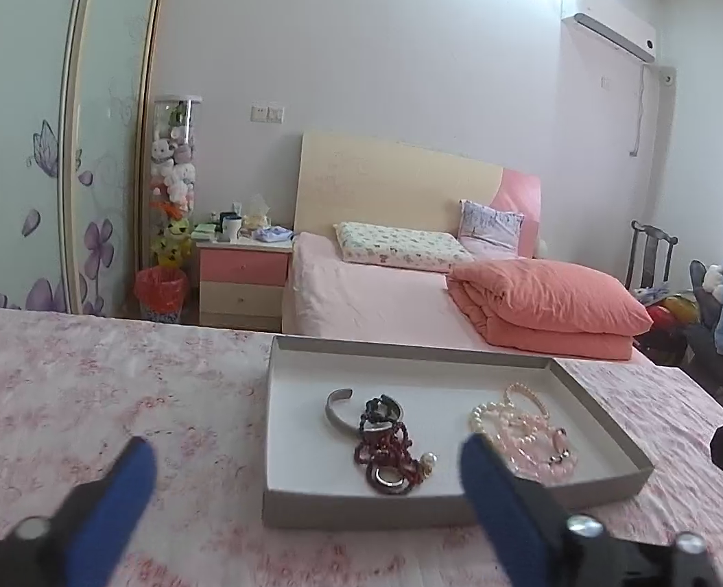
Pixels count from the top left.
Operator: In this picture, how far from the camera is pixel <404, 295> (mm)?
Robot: Roughly 1625mm
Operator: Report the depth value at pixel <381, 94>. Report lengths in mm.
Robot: Roughly 2157mm
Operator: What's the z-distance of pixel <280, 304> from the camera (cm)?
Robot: Roughly 206.4cm
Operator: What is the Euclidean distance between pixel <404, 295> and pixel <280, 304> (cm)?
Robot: Roughly 71.6cm
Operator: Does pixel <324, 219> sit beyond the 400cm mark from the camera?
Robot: No
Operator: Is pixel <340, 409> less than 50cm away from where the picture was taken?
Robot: Yes
